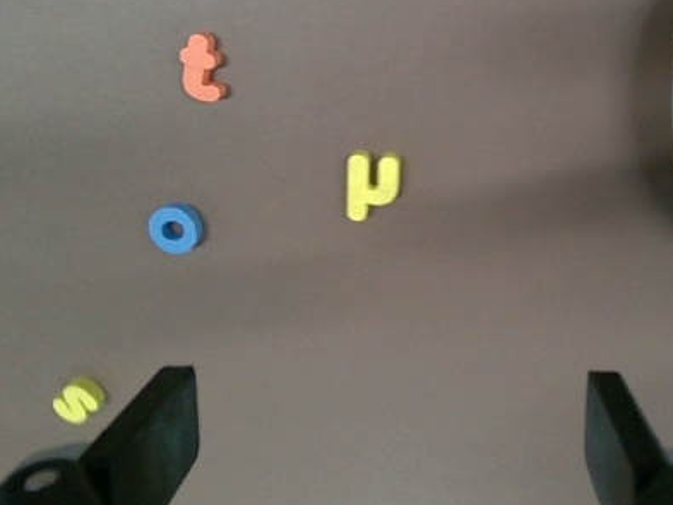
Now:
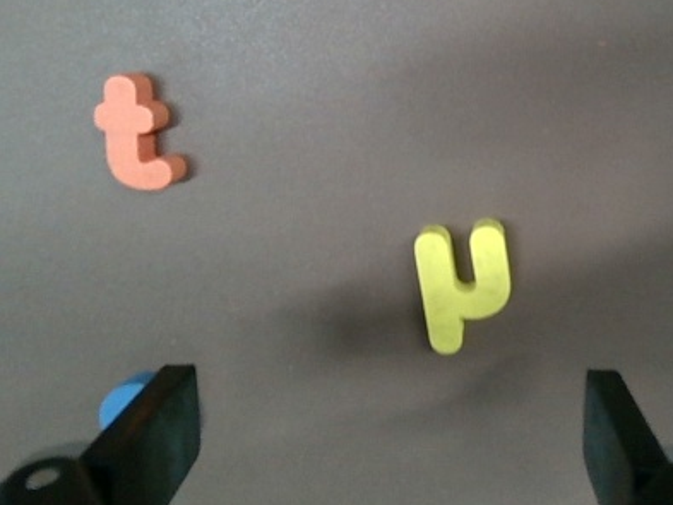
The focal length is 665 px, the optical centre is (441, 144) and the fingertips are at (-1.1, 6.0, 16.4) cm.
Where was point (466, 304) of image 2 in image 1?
[371, 196]
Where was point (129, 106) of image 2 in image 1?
[201, 52]
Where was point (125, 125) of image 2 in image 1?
[197, 63]
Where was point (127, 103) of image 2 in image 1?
[200, 50]
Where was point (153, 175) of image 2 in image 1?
[208, 93]
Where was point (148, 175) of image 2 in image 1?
[205, 93]
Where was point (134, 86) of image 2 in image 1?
[206, 41]
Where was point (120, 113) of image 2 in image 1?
[195, 55]
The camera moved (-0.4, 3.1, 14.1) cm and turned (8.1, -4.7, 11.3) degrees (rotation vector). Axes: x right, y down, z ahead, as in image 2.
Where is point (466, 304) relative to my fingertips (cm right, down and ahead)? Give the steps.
In image 1: (371, 196)
Lens distortion: small
Corrected for the turn = (371, 196) rotated by (-8.1, 4.7, -11.3) degrees = (446, 299)
Disparity in x = 446 − 466 = -20 px
Pixels from centre = 446 − 441 = 5 px
Depth = (focal length × move right − pixels from centre × move ahead) / disparity = (665 × (-0.4) − 5 × 14.1) / (-20) = (-266 − 70.5) / (-20) = -336.5 / (-20) = 16.8 cm
Right of the camera = (x − centre x) × depth / focal length = (466 − 441) × 16.8 / 665 = 0.6 cm
Down from the camera = (y − centre y) × depth / focal length = (304 − 144) × 16.8 / 665 = 4.0 cm
Offset = (right, down, depth) − fingertips = (0.6, 4.0, 16.8) − (-1.1, 6.0, 16.4) = (1.7, -2.0, 0.4) cm
If I closed now, would that point be between the fingertips? no
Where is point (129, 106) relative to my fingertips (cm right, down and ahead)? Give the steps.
In image 1: (201, 52)
Lens distortion: small
Corrected for the turn = (201, 52) rotated by (-8.1, 4.7, -11.3) degrees = (258, 189)
Disparity in x = 258 − 129 = 129 px
Pixels from centre = 258 − 441 = -183 px
Depth = (focal length × move right − pixels from centre × move ahead) / disparity = (665 × (-0.4) − (-183) × 14.1) / 129 = (-266 − (-2580.3)) / 129 = 2314.3 / 129 = 17.9 cm
Right of the camera = (x − centre x) × depth / focal length = (129 − 441) × 17.9 / 665 = -8.4 cm
Down from the camera = (y − centre y) × depth / focal length = (106 − 144) × 17.9 / 665 = -1.0 cm
Offset = (right, down, depth) − fingertips = (-8.4, -1.0, 17.9) − (-1.1, 6.0, 16.4) = (-7.3, -7.0, 1.5) cm
If I closed now, would that point be between the fingertips? no
